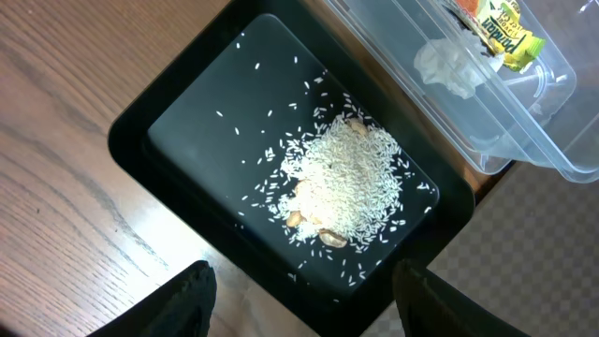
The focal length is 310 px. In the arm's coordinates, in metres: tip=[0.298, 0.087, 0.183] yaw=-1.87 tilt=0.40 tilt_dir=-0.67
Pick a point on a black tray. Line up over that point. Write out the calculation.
Black tray: at (178, 148)
Spot straight below the gripper: (269, 187)
Error right in the picture ≈ -0.081 m
Error up in the picture ≈ 0.036 m
Picture right, in the arm's axes = (cos(yaw), sin(yaw)) = (cos(-1.87), sin(-1.87)) = (-0.295, -0.956)
Picture up, in the arm's axes = (-sin(yaw), cos(yaw)) = (0.956, -0.295)
Move = error right × picture right + error up × picture up = -0.081 × (-0.295, -0.956) + 0.036 × (0.956, -0.295) = (0.058, 0.067) m
Goal = tip + move = (0.298, 0.087) + (0.058, 0.067) = (0.356, 0.154) m
Length of the move = √(0.058² + 0.067²) = 0.089 m
Already lined up (within 0.02 m)? 0.089 ≥ 0.02, so no
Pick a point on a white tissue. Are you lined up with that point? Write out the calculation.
White tissue: at (445, 68)
Spot straight below the gripper: (269, 187)
Error right in the picture ≈ 0.134 m
Error up in the picture ≈ 0.100 m
Picture right, in the arm's axes = (cos(yaw), sin(yaw)) = (cos(-1.87), sin(-1.87)) = (-0.295, -0.956)
Picture up, in the arm's axes = (-sin(yaw), cos(yaw)) = (0.956, -0.295)
Move = error right × picture right + error up × picture up = 0.134 × (-0.295, -0.956) + 0.100 × (0.956, -0.295) = (0.056, -0.158) m
Goal = tip + move = (0.298, 0.087) + (0.056, -0.158) = (0.354, -0.071) m
Length of the move = √(0.056² + (-0.158)²) = 0.168 m
Lined up (within 0.02 m)? 0.168 ≥ 0.02, so no
